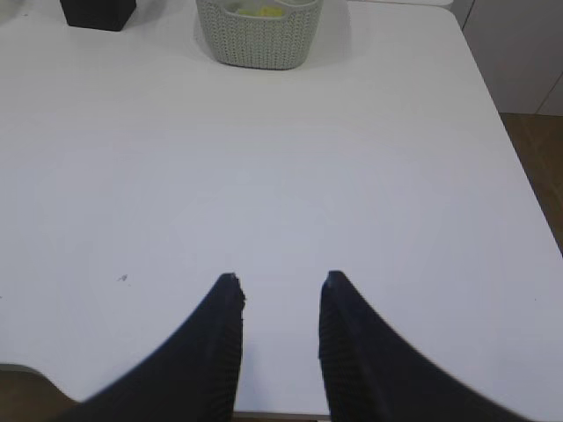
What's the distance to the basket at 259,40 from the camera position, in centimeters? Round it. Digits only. 51
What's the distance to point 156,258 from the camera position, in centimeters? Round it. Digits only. 37
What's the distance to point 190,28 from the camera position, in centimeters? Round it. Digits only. 60
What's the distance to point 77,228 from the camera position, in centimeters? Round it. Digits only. 38
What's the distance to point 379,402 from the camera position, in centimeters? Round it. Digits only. 6
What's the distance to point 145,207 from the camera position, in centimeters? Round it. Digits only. 40
